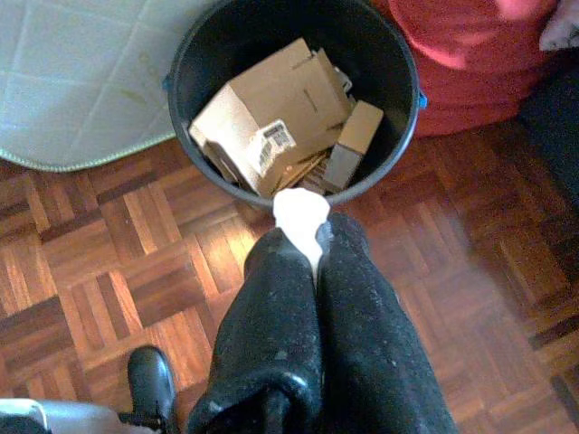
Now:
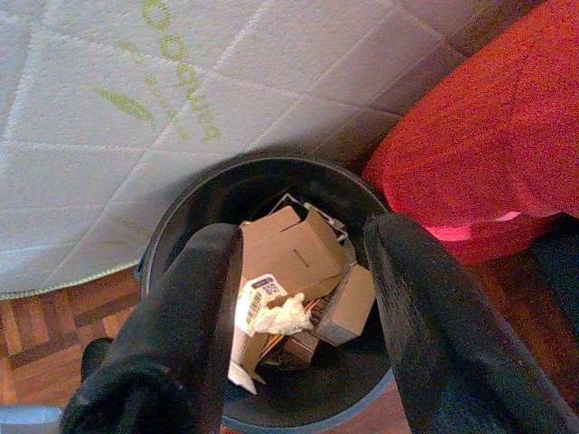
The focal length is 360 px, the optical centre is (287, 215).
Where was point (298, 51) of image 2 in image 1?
out of view
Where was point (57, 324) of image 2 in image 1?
[80, 202]
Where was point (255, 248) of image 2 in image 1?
[268, 88]
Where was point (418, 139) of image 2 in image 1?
out of view
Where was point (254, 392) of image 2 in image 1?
hidden
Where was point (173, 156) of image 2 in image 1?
out of view
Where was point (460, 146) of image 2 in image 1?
out of view
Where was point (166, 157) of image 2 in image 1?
out of view
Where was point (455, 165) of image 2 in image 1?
out of view
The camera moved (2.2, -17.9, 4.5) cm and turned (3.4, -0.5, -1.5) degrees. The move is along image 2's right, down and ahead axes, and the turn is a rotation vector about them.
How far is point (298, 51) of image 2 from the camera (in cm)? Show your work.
Match in image 1: out of view, so can't triangulate
Estimated depth ~ 25.3 cm
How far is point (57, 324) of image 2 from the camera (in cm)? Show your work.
Match in image 1: (80, 202)
Lens distortion: small
Without the rotation = (80, 202) rotated by (-3.4, 0.5, 1.5) degrees = (84, 218)
Disparity in y = 218 - 324 = -106 px
Pixels from centre = 218 - 215 = 3 px
Depth = (focal length * move down - pixels from centre * move ahead) / disparity = (360 * (-17.9) - 3 * 4.5) / (-106) = (-6444 - 13.5) / (-106) = -6457.5 / (-106) = 60.9 cm
